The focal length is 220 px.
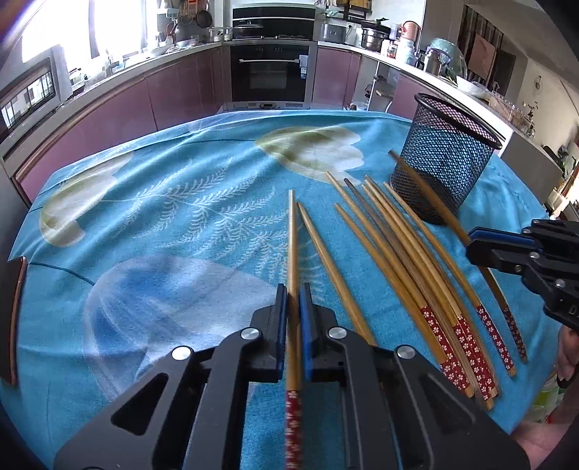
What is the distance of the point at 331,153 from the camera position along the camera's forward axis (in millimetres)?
230

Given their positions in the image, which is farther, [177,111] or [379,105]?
[379,105]

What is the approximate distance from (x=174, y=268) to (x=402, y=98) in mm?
1300

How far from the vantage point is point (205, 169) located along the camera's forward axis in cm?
19.7

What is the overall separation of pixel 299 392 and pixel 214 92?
7.051ft

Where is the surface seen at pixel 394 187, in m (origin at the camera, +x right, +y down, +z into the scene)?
(0.100, -0.045, 0.197)

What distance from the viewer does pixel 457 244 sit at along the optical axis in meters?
0.162

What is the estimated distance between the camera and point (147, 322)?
10.7 centimetres

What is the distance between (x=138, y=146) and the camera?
0.224 m

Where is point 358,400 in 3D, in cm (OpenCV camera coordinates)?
(1.8, 4.6, 4.7)

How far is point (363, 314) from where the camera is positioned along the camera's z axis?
0.123m

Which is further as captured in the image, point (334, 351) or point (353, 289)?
point (353, 289)

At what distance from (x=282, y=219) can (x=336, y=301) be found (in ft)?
0.236

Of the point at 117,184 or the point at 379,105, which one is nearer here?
the point at 117,184

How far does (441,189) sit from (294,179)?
0.131 m

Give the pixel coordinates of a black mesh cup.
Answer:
(445, 163)

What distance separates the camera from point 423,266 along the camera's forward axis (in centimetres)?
14.2

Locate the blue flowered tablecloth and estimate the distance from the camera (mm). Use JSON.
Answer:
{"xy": [163, 217], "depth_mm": 158}

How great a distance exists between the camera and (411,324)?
0.389ft
